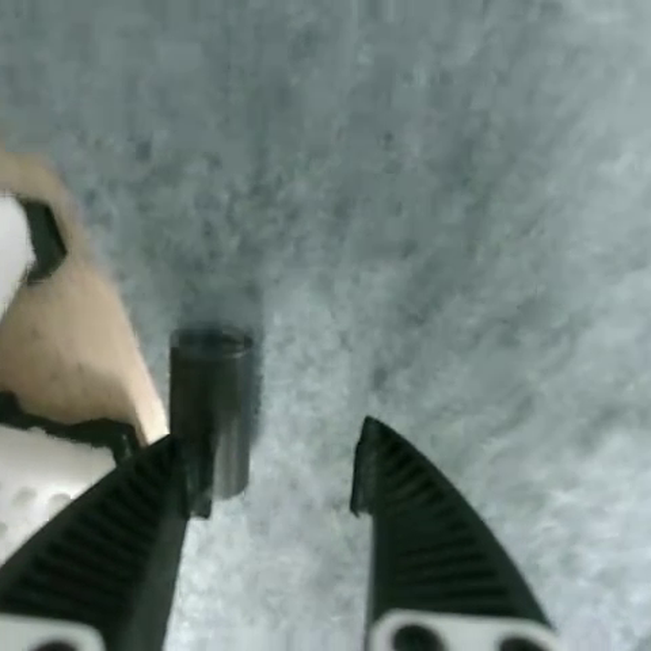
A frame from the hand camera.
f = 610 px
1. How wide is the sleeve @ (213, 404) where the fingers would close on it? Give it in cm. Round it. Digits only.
2
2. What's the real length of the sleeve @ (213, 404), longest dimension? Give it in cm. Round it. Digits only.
4
